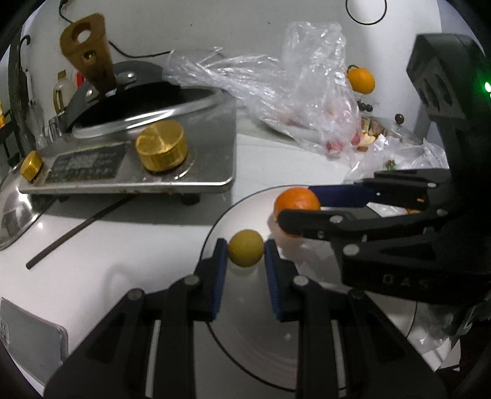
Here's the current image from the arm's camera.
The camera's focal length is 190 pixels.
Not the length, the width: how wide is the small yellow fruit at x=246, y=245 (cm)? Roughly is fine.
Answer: 2 cm
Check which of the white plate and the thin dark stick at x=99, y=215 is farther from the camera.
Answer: the thin dark stick
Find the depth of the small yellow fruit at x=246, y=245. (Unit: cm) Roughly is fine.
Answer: 11 cm
